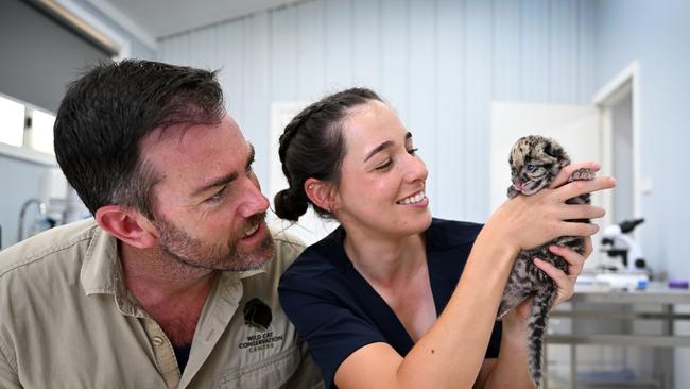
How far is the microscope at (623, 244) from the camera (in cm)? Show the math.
Edge pixels: (629, 219), (629, 271)
Actual size ≈ 29.6 cm
Apparent size = 271 - 219 = 52 px
Focal length ≈ 540 px
Depth = focal length × actual size / apparent size = 540 × 29.6 / 52 = 307.4 cm
